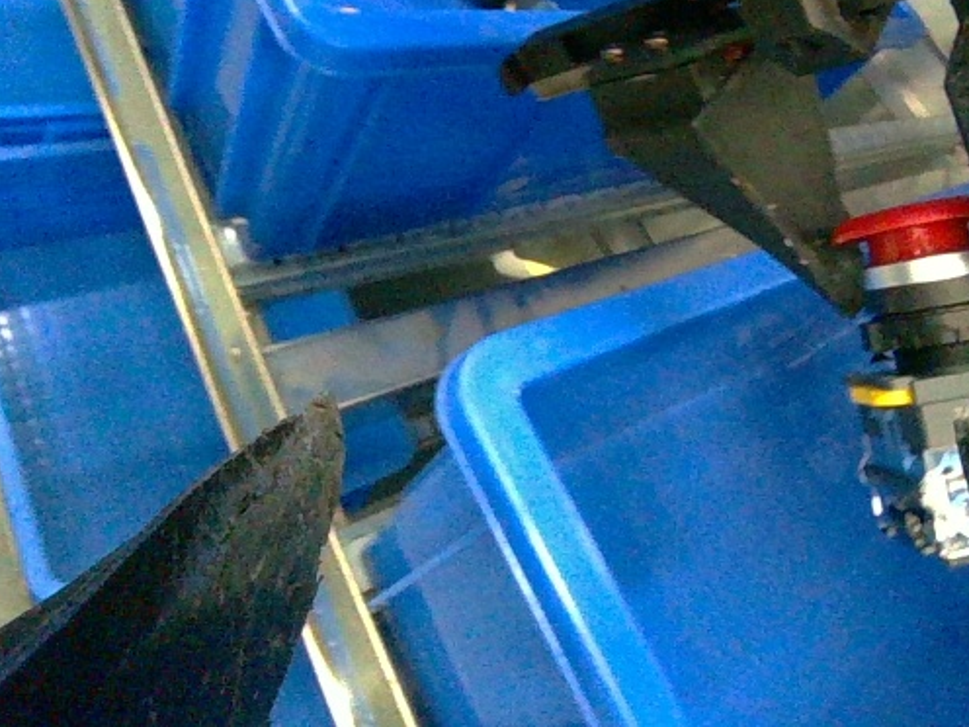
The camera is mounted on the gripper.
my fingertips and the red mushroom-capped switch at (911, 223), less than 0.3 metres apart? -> yep
